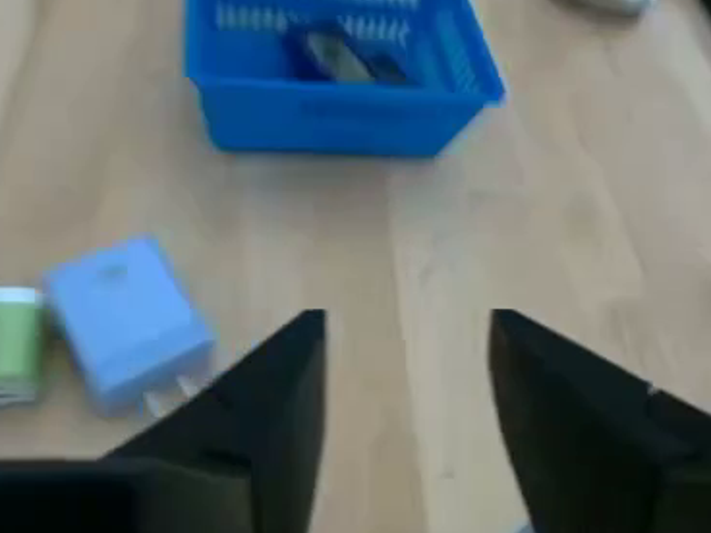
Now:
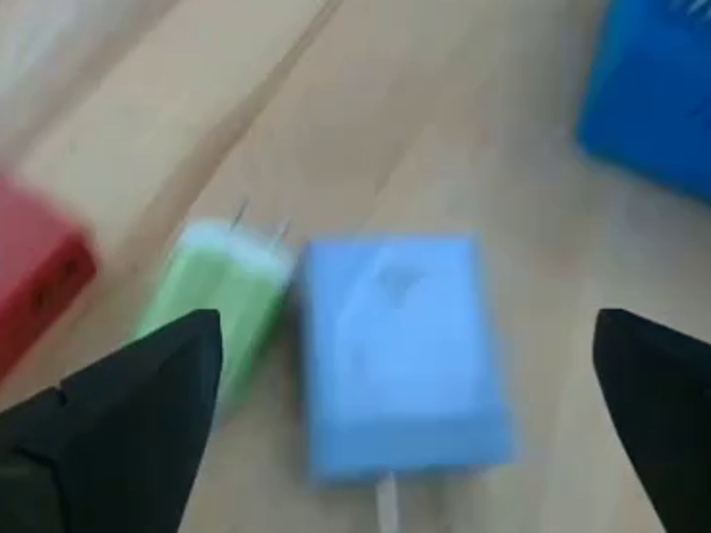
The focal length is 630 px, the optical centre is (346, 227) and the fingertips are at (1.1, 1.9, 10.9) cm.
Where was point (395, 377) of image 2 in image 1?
[124, 326]
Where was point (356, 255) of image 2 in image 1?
[77, 270]
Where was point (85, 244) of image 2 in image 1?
out of view
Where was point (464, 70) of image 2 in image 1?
[122, 125]
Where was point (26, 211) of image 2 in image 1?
out of view
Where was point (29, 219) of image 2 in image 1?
out of view
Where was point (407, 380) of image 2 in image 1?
[132, 324]
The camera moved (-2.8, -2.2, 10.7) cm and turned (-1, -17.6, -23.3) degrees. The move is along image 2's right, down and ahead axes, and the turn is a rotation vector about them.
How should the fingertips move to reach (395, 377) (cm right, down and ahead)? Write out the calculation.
In image 1: (124, 326)
Lens distortion: small
With the camera's turn undone = (124, 326) rotated by (1, 17.6, 23.3) degrees = (304, 257)
Shift in y = 257 - 377 = -120 px
Pixels from centre = 257 - 227 = 30 px
Depth = (focal length × move down - pixels from centre × move ahead) / shift = (630 × (-2.2) - 30 × 10.7) / (-120) = (-1386 - 321) / (-120) = -1707 / (-120) = 14.2 cm
Right of the camera = (x - centre x) × depth / focal length = (395 - 346) × 14.2 / 630 = 1.1 cm
Down from the camera = (y - centre y) × depth / focal length = (377 - 227) × 14.2 / 630 = 3.4 cm
From the fingertips = (right, down, depth) - fingertips = (1.1, 3.4, 14.2) - (1.1, 1.9, 10.9) = (0.0, 1.5, 3.3) cm
Between the fingers? no
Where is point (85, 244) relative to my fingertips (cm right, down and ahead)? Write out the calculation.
In image 1: out of view, so can't triangulate
Depth ≈ 15.2 cm
Right of the camera = (x - centre x) × depth / focal length = (85 - 346) × 15.2 / 630 = -6.3 cm
Down from the camera = (y - centre y) × depth / focal length = (244 - 227) × 15.2 / 630 = 0.4 cm
From the fingertips = (right, down, depth) - fingertips = (-6.3, 0.4, 15.2) - (1.1, 1.9, 10.9) = (-7.4, -1.5, 4.3) cm
Between the fingers? no
